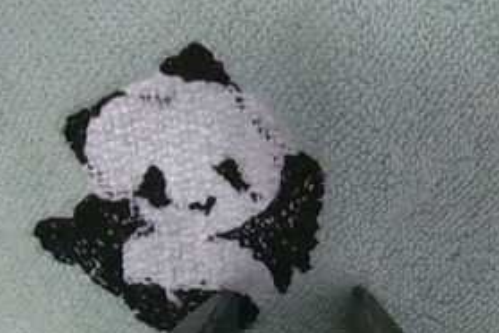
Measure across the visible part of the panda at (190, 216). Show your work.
True size ≈ 5.4 cm
Edge pixels: (89, 108), (268, 300)
Apparent size = √((268 - 89)² + (300 - 108)²) = 262 px
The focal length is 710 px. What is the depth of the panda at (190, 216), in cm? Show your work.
Depth = focal length × true size / apparent size = 710 × 5.4 / 262 = 14.6 cm
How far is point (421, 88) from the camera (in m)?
0.132
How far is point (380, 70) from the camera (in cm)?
13.1
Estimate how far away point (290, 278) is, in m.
0.150
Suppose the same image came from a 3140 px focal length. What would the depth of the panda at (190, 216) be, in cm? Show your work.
Depth = focal length × true size / apparent size = 3140 × 5.4 / 262 = 64.7 cm
